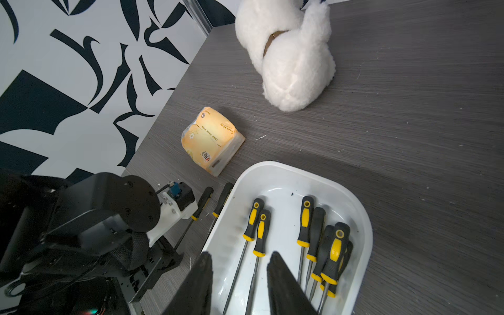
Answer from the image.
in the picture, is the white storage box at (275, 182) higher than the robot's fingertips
Yes
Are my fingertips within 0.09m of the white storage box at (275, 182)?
No
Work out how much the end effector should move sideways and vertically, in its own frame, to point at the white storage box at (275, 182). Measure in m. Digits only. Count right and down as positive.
[0.048, 0.062]
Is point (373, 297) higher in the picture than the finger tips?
No
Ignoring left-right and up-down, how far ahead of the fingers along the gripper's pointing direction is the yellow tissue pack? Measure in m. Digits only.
0.269
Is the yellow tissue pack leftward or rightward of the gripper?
left
